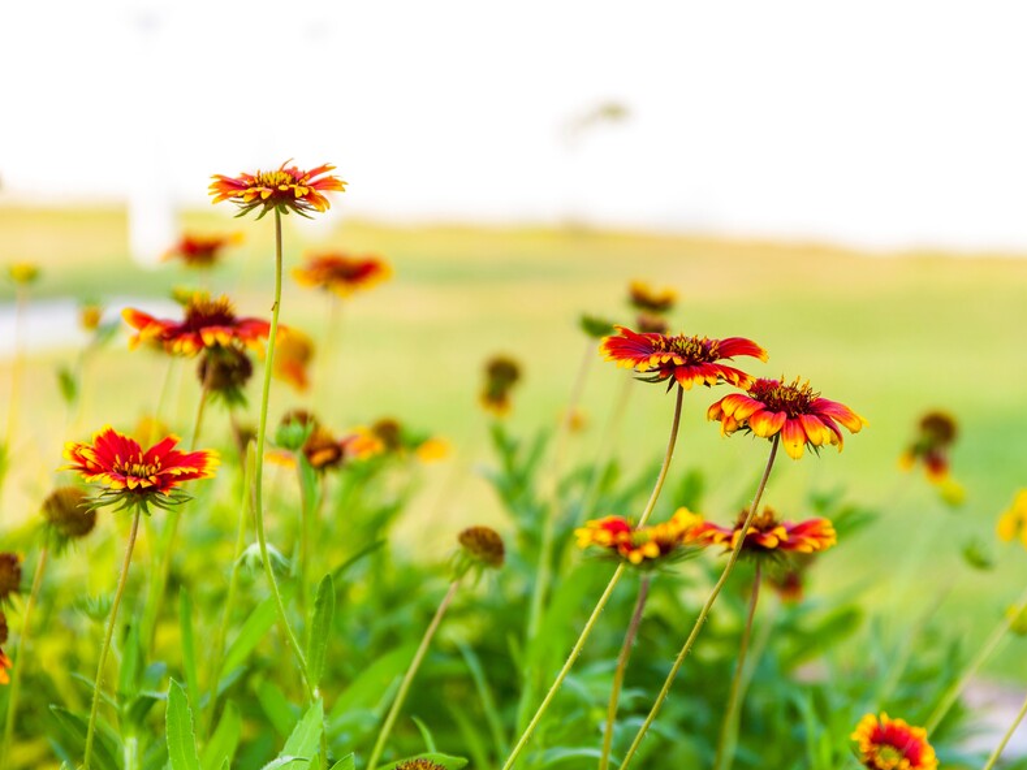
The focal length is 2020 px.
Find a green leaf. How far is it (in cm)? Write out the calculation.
Pixel: (320, 630)
Opposite edges: (313, 684), (327, 574)
Span in the image = √((327 − 313)² + (684 − 574)²) = 111 px
Physical span ≈ 4.5 cm
Depth = focal length × physical span / span in the image = 2020 × 4.5 / 111 = 81.9 cm
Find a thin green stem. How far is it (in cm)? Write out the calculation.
Pixel: (258, 455)
Opposite edges: (273, 216), (306, 691)
Span in the image = √((306 − 273)² + (691 − 216)²) = 476 px
Physical span ≈ 18.2 cm
Depth = focal length × physical span / span in the image = 2020 × 18.2 / 476 = 77.2 cm
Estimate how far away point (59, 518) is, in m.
0.878
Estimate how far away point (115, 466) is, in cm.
75.1
